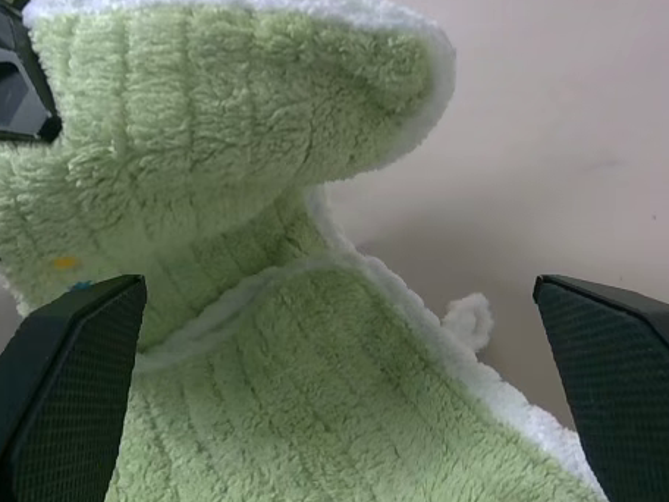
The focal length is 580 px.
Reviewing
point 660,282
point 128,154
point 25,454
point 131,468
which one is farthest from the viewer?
point 660,282

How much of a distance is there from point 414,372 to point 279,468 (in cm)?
4.7

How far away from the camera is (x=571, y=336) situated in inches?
3.78

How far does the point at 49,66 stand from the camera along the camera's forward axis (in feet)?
0.360

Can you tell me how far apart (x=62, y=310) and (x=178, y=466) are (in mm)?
95

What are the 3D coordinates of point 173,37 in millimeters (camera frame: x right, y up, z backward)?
(-31, 41, -108)

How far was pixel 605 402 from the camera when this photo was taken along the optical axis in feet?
0.284

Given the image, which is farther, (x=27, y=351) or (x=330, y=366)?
(x=330, y=366)

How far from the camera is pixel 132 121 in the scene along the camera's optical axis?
0.107m

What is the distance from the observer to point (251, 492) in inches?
5.81

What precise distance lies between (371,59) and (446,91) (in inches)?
0.90

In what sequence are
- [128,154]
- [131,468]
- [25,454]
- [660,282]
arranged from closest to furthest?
[25,454], [128,154], [131,468], [660,282]

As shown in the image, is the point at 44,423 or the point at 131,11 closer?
the point at 44,423

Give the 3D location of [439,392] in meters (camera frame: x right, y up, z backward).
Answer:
(0.029, -0.039, -0.164)

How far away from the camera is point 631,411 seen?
80mm

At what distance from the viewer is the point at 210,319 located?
189 mm

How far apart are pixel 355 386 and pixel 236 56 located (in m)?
0.099

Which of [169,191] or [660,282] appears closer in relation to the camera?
[169,191]

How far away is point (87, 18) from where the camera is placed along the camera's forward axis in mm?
110

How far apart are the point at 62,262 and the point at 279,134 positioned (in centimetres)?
5.5

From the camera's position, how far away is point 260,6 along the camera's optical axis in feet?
0.363

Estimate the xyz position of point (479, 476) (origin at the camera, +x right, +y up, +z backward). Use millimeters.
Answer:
(34, -54, -143)

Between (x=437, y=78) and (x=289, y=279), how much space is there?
0.092 meters
